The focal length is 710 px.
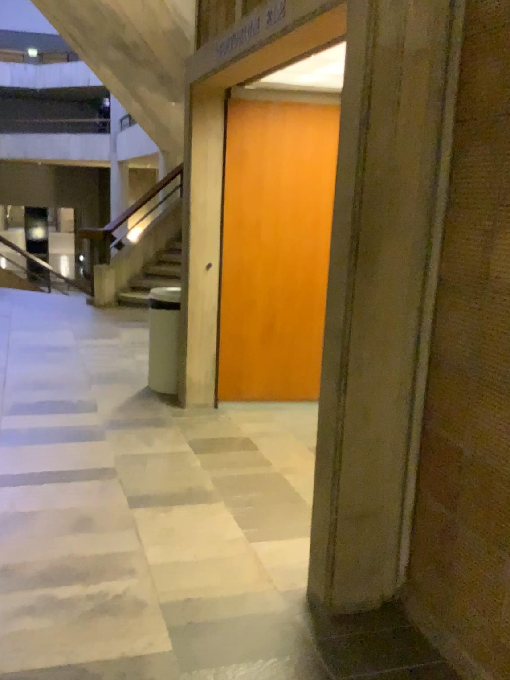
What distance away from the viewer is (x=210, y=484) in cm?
354

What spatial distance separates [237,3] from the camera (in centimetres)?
402

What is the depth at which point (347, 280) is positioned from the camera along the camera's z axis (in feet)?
7.58

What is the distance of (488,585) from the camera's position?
2163mm

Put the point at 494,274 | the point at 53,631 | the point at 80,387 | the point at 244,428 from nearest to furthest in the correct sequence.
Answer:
the point at 494,274, the point at 53,631, the point at 244,428, the point at 80,387

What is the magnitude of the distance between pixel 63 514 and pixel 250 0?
2872 millimetres

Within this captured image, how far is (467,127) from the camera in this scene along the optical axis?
2.23 m

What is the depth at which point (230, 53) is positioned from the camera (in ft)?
11.3

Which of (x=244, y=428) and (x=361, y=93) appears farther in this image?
(x=244, y=428)

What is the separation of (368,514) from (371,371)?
525 mm

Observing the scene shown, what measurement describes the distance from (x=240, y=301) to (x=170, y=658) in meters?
2.83

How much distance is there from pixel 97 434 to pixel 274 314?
146 cm

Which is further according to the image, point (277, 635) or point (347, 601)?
point (347, 601)

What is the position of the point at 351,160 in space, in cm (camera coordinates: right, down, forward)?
(30, -55, 221)

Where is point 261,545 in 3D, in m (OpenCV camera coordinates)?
(0.02, 0.86, 2.97)

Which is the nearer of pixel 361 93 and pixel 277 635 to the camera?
pixel 361 93

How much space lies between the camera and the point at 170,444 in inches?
158

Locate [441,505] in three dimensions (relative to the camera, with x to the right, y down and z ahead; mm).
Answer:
(628, 556, 2409)

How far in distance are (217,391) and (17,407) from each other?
130cm

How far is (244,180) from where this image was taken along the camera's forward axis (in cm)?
459

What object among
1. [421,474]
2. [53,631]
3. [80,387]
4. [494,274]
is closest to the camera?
[494,274]

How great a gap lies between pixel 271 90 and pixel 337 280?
8.35 ft

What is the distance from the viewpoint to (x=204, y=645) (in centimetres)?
229
